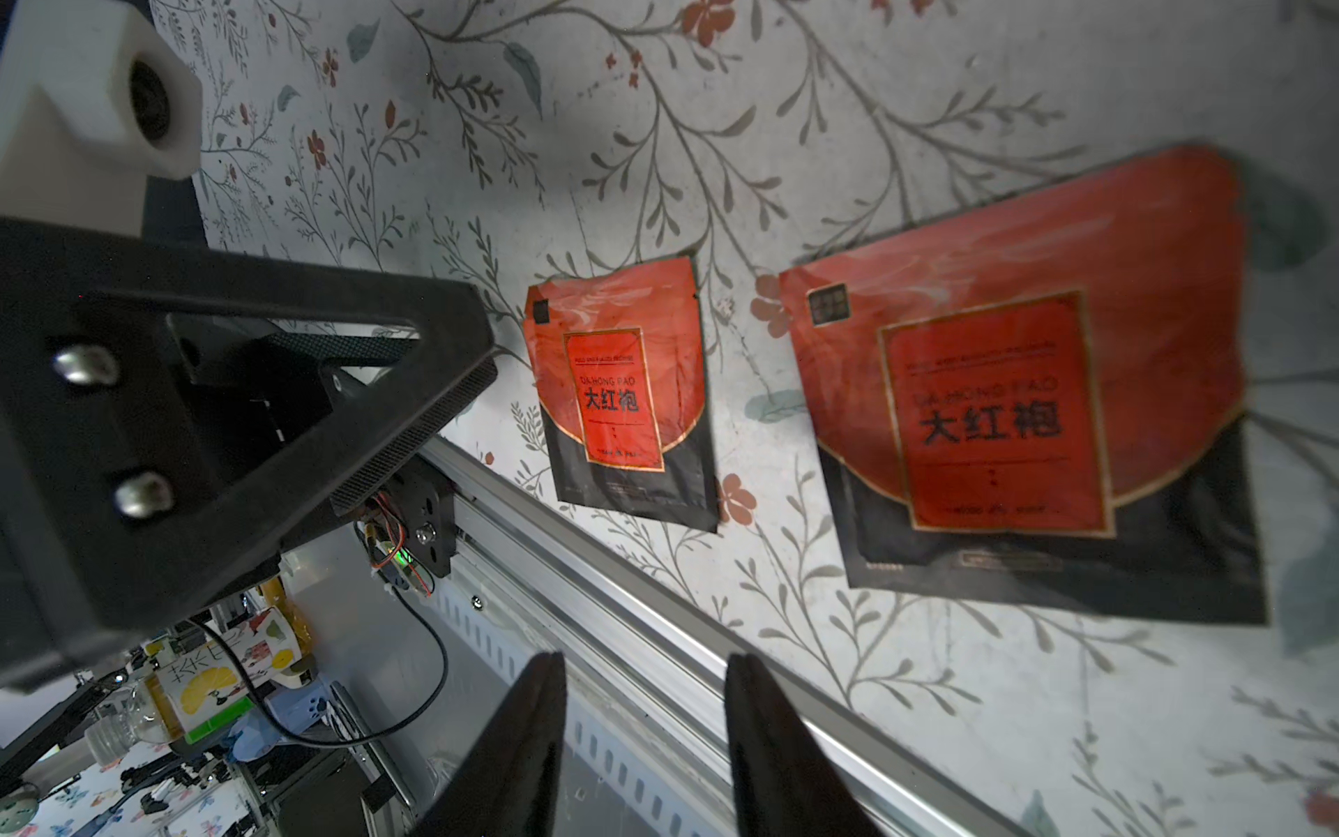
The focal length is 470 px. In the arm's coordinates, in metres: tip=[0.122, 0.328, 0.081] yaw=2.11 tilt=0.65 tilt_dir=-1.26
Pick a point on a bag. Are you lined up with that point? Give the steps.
Bag: at (616, 329)
Going straight down, the gripper lands at: (787, 516)
Error right in the image ≈ -0.065 m
Error up in the image ≈ 0.051 m
Image right, in the arm's axes = (cos(yaw), sin(yaw)) = (cos(2.11), sin(2.11)) = (-0.513, 0.858)
Image up, in the arm's axes = (-sin(yaw), cos(yaw)) = (-0.858, -0.513)
Move = error right · image right + error up · image up = -0.065 · (-0.513, 0.858) + 0.051 · (-0.858, -0.513) = (-0.010, -0.082) m
New position = tip + move = (0.122, 0.328) + (-0.010, -0.082) = (0.112, 0.246) m
Length of the move = √((-0.010)² + (-0.082)²) = 0.083 m
Lined up (within 0.02 m)? 0.083 ≥ 0.02, so no
